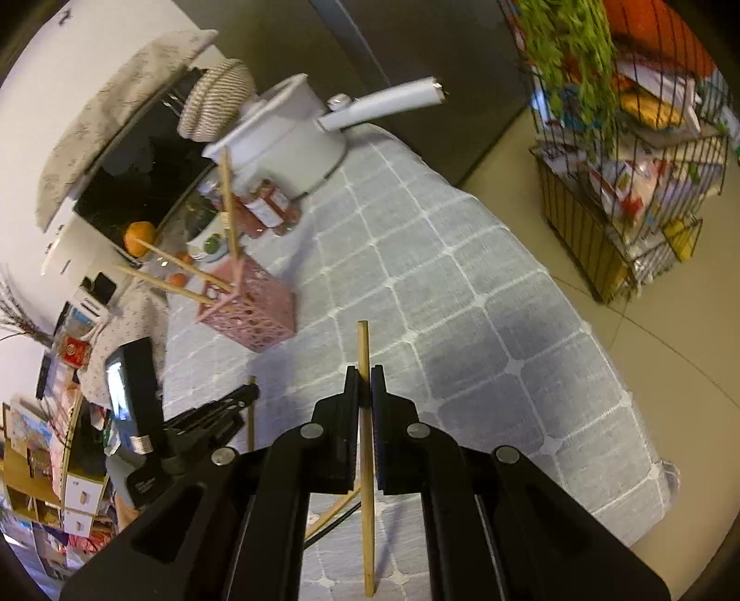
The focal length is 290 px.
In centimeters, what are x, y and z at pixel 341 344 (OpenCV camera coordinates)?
(-2.5, 4.0, 29.8)

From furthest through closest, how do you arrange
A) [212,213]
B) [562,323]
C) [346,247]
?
[212,213] > [346,247] > [562,323]

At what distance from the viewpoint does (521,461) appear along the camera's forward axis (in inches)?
2.31

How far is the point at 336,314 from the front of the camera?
320 mm

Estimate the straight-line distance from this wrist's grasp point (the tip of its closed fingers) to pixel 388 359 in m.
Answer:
0.136

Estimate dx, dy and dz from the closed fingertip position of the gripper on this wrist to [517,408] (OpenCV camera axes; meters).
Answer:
(0.115, 0.041, 0.055)

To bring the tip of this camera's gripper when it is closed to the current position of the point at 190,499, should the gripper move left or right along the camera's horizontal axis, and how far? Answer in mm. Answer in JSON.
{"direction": "left", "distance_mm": 42}

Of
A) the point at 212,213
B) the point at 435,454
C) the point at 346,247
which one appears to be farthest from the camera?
the point at 212,213

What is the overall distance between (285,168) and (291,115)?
92 mm

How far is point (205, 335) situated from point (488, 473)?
0.484 m

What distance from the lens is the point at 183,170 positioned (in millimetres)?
528

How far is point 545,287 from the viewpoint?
21.6cm

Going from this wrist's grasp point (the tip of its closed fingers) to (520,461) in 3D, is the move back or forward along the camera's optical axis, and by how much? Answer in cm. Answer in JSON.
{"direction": "back", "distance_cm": 7.0}

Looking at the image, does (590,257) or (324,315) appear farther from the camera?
(590,257)

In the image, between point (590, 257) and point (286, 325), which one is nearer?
point (286, 325)

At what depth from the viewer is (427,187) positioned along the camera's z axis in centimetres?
34.8

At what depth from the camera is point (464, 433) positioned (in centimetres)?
19.6

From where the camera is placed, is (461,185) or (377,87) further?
(461,185)

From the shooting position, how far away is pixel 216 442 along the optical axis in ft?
0.572

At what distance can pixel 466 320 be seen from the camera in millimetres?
242

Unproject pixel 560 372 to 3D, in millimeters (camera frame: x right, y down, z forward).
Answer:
(152, 52, 178)

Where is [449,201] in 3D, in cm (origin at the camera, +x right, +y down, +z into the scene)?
(10.3, -12.7, 32.0)

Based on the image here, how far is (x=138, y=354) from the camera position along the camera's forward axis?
14.6 centimetres

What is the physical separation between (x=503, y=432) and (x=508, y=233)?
0.196m

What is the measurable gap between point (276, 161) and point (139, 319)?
57.6 centimetres

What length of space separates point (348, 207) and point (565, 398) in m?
0.367

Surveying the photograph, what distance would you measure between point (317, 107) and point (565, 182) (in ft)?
1.443
